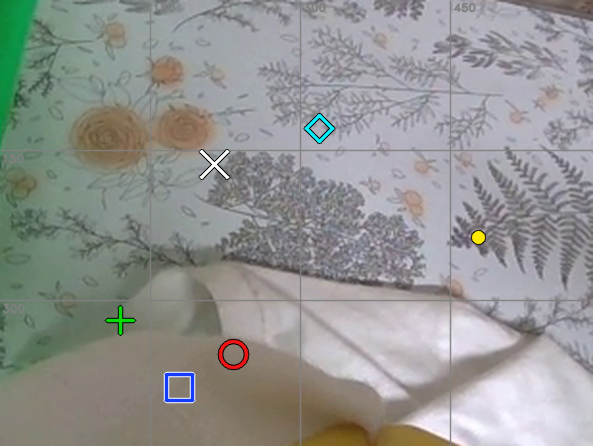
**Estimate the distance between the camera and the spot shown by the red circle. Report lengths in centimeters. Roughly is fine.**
about 10 cm

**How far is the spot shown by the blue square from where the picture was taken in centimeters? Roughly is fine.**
about 10 cm

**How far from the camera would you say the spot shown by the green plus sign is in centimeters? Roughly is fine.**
about 38 cm

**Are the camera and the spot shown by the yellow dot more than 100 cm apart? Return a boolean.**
false

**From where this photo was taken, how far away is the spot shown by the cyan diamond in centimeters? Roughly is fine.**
about 46 cm

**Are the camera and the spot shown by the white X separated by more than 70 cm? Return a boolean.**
false

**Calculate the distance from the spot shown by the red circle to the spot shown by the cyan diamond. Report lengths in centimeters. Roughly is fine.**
about 37 cm

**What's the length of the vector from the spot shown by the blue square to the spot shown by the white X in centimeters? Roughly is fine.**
about 34 cm

